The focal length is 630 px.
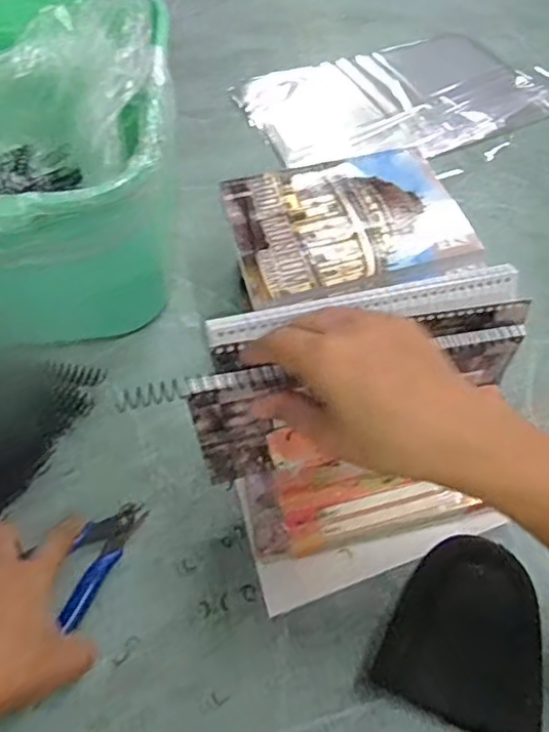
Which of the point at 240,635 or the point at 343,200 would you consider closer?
the point at 240,635

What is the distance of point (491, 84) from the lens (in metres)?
0.816

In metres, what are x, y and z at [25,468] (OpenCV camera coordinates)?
(-0.186, 0.070, 0.533)

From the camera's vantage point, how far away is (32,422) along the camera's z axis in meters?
0.551

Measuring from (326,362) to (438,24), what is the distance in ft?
2.946

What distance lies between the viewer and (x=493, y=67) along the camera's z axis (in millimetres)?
855

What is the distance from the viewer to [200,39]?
88.8cm

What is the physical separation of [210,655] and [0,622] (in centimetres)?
13.8

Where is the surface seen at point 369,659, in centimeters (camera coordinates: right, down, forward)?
(6.6, 18.6, 45.9)

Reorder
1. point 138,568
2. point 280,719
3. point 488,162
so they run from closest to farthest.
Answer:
point 280,719, point 138,568, point 488,162

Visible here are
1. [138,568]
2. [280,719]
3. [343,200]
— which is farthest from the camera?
[343,200]

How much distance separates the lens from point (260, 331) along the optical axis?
38.1 cm

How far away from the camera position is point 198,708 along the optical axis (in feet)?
1.482

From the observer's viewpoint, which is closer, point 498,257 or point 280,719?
point 280,719

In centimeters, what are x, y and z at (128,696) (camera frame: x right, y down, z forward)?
(-8.6, 19.7, 46.0)

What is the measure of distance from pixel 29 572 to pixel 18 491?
0.349 ft

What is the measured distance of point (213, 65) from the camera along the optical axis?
84.7cm

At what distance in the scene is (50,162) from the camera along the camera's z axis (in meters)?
0.652

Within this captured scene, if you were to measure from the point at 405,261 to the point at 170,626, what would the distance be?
308 millimetres

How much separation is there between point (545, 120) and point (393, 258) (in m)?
0.427

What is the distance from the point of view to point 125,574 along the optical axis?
0.489 m

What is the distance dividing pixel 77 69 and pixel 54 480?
0.366 meters
